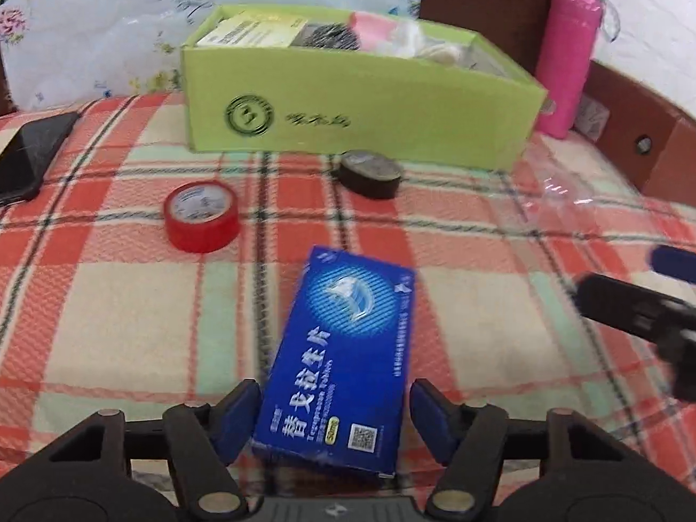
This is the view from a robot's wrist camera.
Edge to edge, how wide is the blue medicine box at (341, 356)? A rough figure will do.
I'd put it at 52 mm.
Tell me the width of the black tape roll at (371, 172) in the real world. A rough figure will do.
Best guess: 45 mm.
Please tell me whether the blue medicine box at (341, 356) or the green open box at (356, 94) is farther from the camera.
The green open box.
What depth would a depth sensor at the camera report for the black phone at (23, 160)? A rough figure will do.
Close to 249 mm.
What depth would a depth sensor at the camera report for the red tape roll at (202, 217)? A rough figure will do.
Estimated at 211 mm.
How much distance separates the camera from the black tape roll at (371, 172)? A rough figure will do.
Close to 261 mm.
